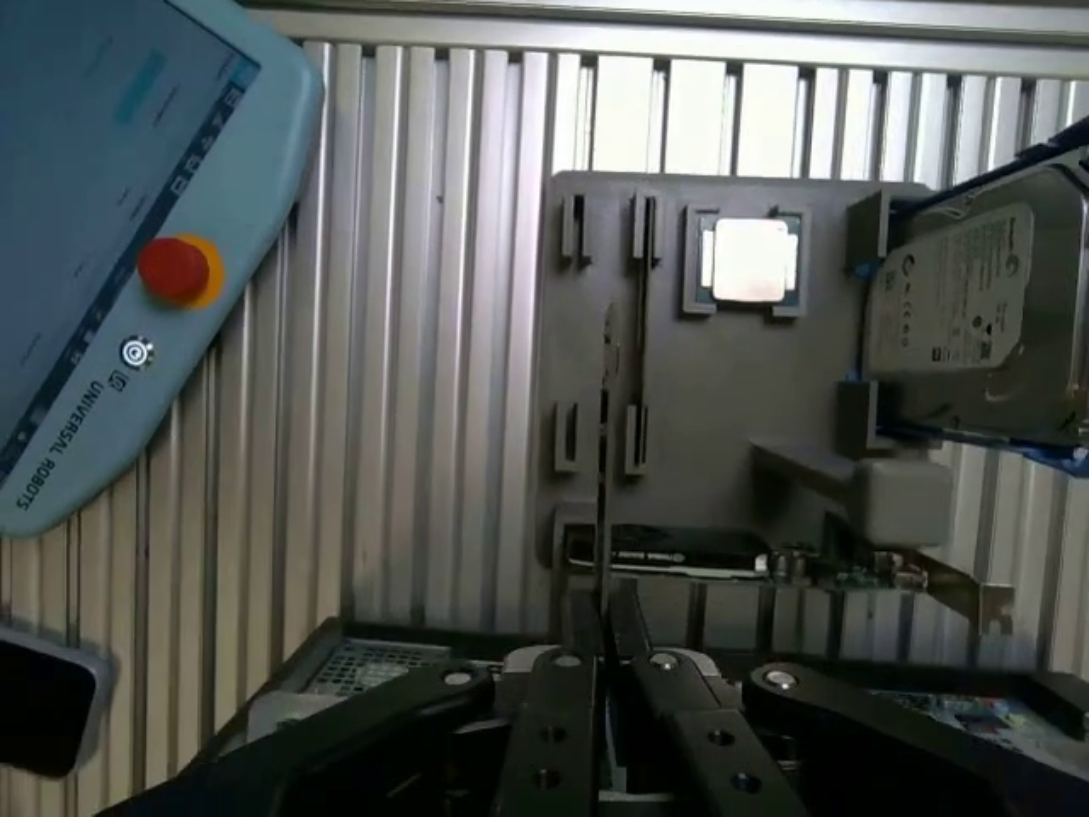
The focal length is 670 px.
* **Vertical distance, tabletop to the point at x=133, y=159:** 35 mm
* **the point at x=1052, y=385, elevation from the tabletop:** 145 mm
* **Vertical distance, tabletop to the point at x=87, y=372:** 33 mm
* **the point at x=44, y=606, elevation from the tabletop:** 0 mm
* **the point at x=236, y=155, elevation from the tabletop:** 38 mm
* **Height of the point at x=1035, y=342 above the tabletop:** 137 mm
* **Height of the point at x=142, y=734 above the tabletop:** 0 mm
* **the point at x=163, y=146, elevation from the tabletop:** 35 mm
